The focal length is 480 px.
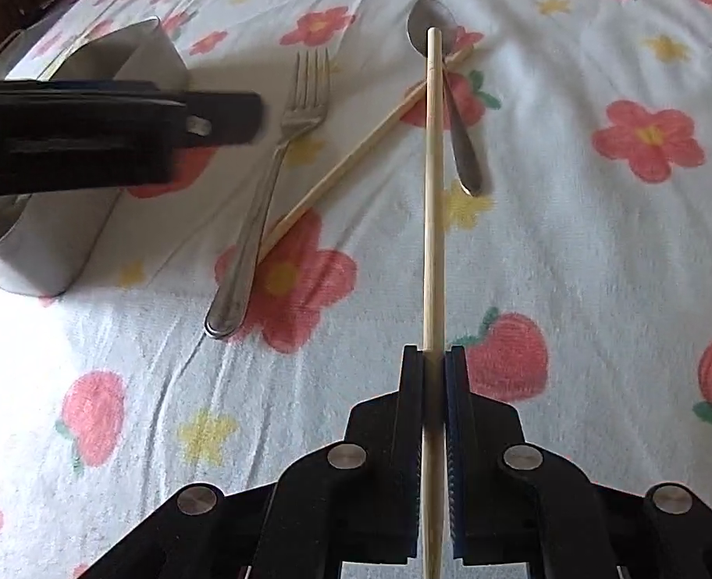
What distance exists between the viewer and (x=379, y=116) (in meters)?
0.243

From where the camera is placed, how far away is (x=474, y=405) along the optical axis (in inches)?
3.91

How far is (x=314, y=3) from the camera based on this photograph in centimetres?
34.0

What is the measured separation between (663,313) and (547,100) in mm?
126

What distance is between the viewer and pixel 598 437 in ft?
0.451

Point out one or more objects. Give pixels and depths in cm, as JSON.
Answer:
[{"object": "wooden chopstick", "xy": [357, 158], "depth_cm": 22.9}, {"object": "metal spoon", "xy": [454, 107], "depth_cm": 22.9}, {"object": "metal holder", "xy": [122, 69], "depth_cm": 26.3}, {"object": "metal fork", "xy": [272, 179], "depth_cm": 24.1}]

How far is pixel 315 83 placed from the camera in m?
0.275

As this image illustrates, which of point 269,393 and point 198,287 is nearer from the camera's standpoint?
point 269,393

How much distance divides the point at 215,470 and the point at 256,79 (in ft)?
0.806

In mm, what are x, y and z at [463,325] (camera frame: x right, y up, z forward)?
(39, -13, 172)

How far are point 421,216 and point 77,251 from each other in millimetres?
200

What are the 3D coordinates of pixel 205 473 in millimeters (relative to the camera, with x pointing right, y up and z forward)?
(-60, -72, 173)

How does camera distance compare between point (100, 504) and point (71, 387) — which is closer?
point (100, 504)

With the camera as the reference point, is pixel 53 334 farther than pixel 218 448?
Yes

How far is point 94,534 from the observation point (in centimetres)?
17.2

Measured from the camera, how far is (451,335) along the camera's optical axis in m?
0.172

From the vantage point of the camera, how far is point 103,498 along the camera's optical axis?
17.9 centimetres

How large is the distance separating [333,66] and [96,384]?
0.752ft
